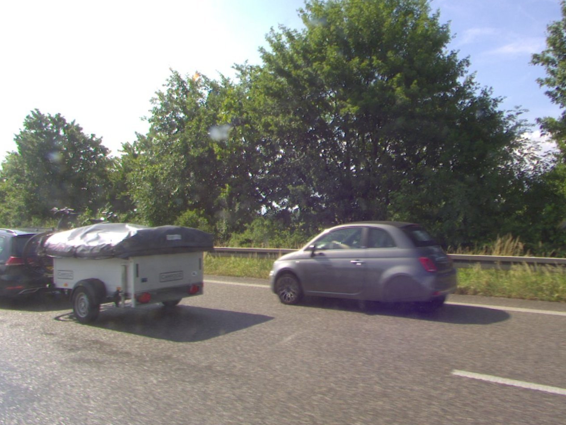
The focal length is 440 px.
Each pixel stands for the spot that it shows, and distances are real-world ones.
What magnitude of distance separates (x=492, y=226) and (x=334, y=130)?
7236mm

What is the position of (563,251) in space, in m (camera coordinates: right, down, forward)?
(7.36, 0.98, 10.79)

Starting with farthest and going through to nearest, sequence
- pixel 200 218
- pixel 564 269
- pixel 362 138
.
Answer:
pixel 200 218, pixel 362 138, pixel 564 269

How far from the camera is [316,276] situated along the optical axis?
776 cm

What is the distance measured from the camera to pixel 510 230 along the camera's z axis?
1163 centimetres

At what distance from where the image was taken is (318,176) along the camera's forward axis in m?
16.7

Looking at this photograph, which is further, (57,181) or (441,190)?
(57,181)

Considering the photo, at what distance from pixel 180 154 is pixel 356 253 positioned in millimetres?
16215

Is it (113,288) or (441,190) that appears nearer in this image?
(113,288)

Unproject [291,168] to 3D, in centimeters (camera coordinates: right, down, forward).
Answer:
(42, -175, 1838)

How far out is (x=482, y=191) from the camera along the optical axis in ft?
42.1

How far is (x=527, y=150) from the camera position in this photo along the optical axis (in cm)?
1370

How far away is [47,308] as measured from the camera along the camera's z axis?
8359 millimetres

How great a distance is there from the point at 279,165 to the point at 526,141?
12871mm

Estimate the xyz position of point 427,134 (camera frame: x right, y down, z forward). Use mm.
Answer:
(4521, -2363, 13380)

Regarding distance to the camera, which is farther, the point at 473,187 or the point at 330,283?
the point at 473,187

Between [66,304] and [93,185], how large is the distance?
23.6 meters

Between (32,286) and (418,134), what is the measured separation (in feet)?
36.3

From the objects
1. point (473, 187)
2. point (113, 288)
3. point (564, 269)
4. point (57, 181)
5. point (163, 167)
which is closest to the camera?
point (113, 288)

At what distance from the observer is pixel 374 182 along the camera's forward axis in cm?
1516

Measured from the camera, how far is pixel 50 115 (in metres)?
30.9

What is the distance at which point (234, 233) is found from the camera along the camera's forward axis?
61.0ft

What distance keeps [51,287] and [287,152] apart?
13938mm
